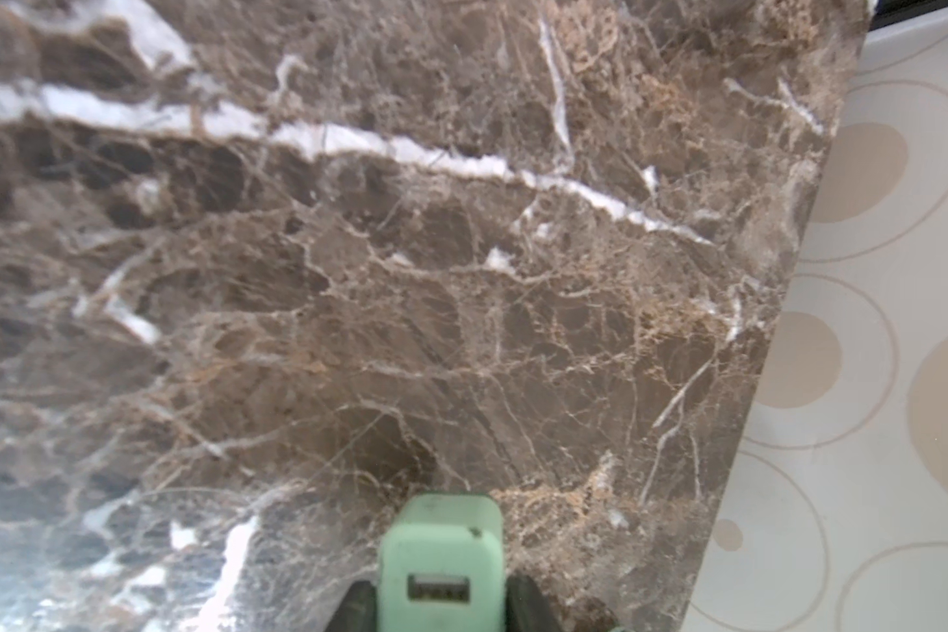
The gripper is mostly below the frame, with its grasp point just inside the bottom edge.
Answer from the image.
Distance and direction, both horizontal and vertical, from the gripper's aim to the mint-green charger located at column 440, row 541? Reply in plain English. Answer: Getting the TCP in line with the mint-green charger located at column 440, row 541 takes 1 mm left and 19 mm up.
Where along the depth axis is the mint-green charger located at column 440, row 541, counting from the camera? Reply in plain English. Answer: The mint-green charger located at column 440, row 541 sits 85 mm from the camera.
